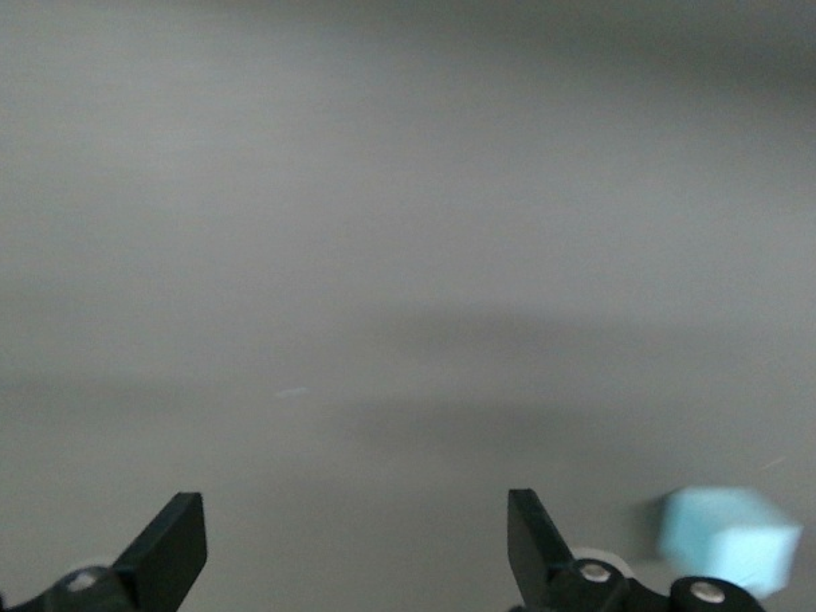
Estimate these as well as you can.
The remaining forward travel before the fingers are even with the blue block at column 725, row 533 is 0.233m.
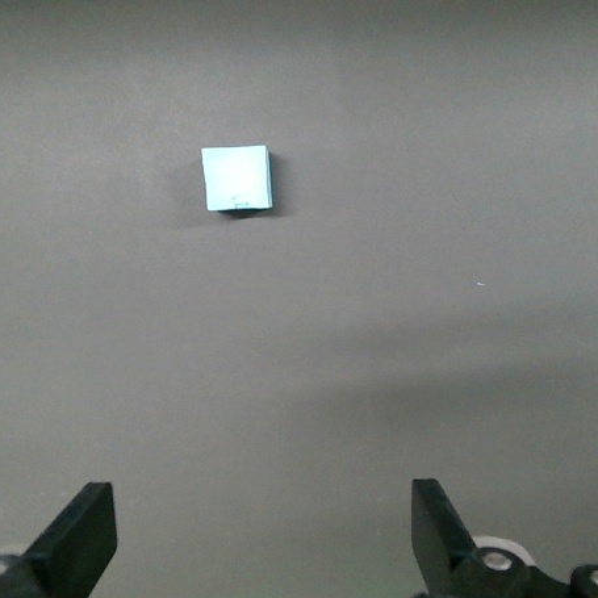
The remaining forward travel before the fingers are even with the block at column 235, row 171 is 0.338m.
